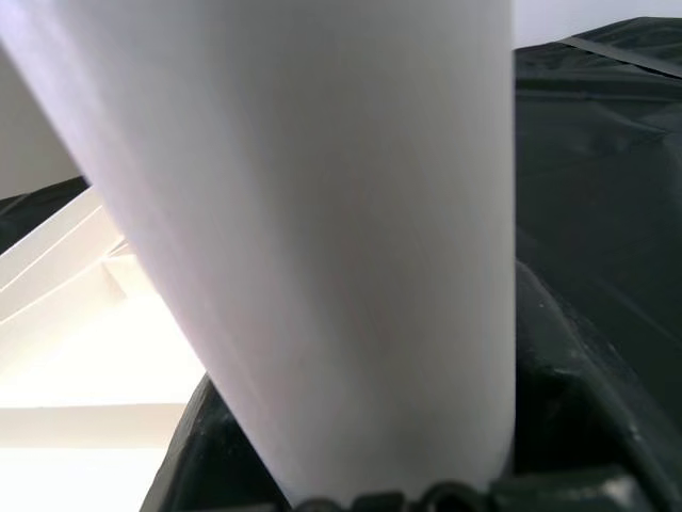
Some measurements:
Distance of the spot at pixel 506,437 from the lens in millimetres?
Looks like 64 mm.
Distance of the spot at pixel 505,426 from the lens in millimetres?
Looks like 63 mm.
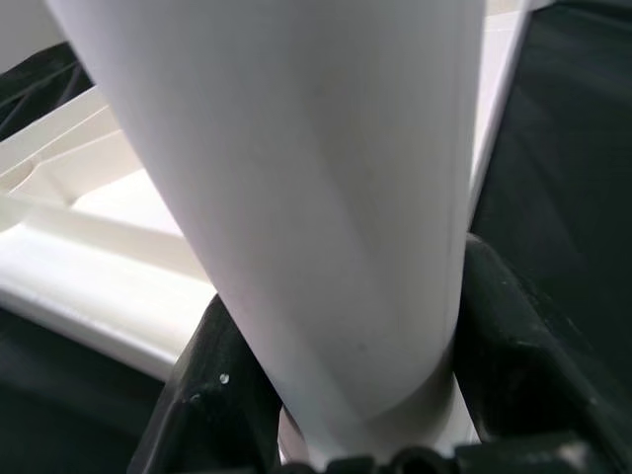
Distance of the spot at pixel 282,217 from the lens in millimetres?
Looks like 56 mm.
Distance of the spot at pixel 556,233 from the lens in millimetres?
Looks like 215 mm.
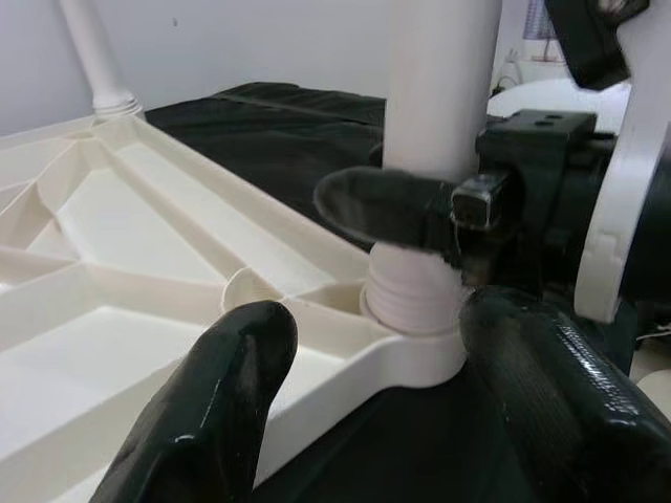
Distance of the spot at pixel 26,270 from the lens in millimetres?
Looks like 256 mm.
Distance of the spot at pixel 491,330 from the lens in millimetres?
Looks like 83 mm.
